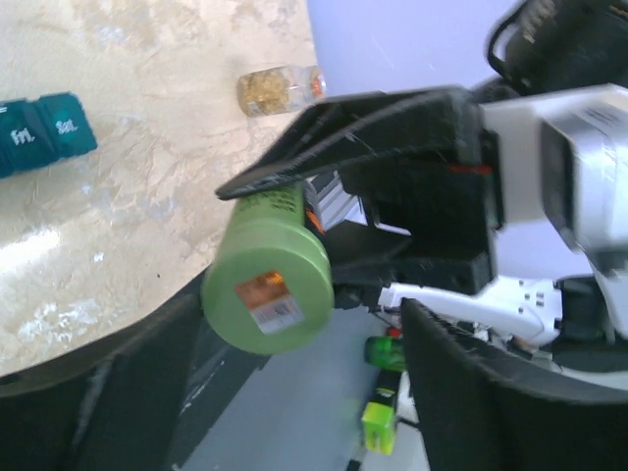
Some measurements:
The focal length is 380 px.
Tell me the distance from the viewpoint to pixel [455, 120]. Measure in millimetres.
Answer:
It's roughly 149 mm from the lens.
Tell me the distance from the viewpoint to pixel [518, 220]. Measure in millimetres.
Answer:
It's roughly 179 mm from the lens.
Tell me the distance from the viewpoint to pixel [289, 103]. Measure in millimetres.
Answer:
It's roughly 434 mm from the lens.
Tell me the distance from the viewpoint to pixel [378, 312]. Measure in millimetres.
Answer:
It's roughly 841 mm from the lens.
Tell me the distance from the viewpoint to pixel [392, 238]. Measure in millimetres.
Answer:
It's roughly 213 mm from the lens.
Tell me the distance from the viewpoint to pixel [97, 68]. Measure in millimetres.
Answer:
It's roughly 295 mm from the lens.
